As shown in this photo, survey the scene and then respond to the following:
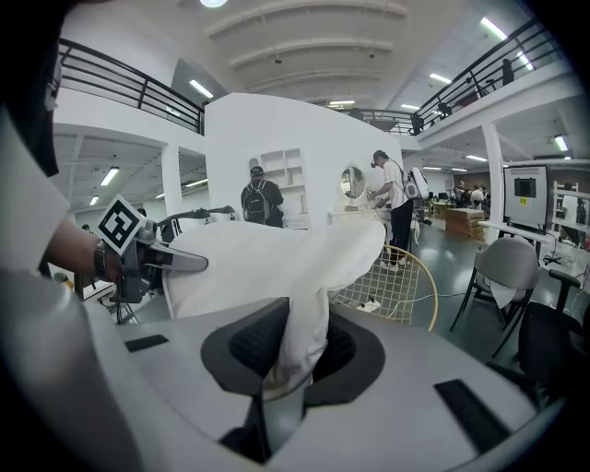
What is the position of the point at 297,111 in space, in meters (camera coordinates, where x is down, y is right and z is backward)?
(-2.262, 0.011, -2.124)

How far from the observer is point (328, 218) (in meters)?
2.497

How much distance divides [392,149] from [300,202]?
202.6 cm

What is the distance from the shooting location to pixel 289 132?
2225 mm

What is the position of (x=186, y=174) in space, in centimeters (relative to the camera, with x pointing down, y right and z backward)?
(-207.5, -395.3, -405.3)

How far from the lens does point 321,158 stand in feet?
7.443

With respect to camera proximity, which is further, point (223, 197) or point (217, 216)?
point (223, 197)

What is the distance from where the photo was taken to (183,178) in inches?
168.03

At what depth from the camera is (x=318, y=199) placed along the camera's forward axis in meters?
2.432

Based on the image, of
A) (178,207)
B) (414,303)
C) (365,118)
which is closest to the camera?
(414,303)

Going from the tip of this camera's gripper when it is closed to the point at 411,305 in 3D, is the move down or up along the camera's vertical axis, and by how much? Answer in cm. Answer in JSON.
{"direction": "down", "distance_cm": 62.1}

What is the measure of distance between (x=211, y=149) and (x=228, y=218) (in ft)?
5.514

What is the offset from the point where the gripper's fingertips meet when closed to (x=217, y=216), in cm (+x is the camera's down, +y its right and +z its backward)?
(-33.0, -135.3, -208.7)

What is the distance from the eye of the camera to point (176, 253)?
199mm

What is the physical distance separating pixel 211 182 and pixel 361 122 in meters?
3.233

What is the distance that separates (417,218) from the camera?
422.2 centimetres

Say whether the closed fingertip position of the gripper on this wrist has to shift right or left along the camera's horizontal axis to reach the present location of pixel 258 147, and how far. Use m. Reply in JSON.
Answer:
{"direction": "left", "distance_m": 0.708}

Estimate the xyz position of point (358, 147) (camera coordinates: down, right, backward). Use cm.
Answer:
(-152.8, 109.8, -215.8)

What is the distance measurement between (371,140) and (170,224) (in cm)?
344.9

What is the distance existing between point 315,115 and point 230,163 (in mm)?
1865

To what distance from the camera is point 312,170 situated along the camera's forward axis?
2328mm

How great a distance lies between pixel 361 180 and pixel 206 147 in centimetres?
331.6

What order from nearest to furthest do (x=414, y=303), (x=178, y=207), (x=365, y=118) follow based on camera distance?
(x=414, y=303), (x=178, y=207), (x=365, y=118)

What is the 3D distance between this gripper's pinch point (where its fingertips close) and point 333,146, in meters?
2.705

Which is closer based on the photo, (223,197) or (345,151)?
(345,151)

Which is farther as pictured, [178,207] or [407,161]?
[407,161]

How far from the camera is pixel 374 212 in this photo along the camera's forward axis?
1.998 m
